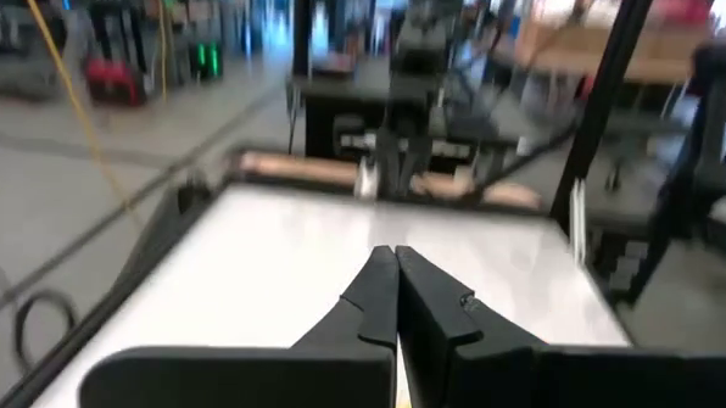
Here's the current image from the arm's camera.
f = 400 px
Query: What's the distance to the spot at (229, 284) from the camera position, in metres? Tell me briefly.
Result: From the lens, the spot at (229, 284) is about 0.620 m away.
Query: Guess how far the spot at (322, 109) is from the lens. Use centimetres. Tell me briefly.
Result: From the viewpoint of this photo, the spot at (322, 109) is 122.4 cm away.
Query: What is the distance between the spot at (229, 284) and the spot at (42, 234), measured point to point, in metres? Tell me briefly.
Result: Straight-line distance, the spot at (229, 284) to the spot at (42, 234): 2.185 m.
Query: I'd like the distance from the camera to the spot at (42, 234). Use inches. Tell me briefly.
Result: The spot at (42, 234) is at a depth of 84.2 in.
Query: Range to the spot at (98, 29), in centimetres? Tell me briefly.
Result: In this image, the depth of the spot at (98, 29) is roughly 401.4 cm.
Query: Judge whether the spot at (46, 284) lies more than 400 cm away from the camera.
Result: no
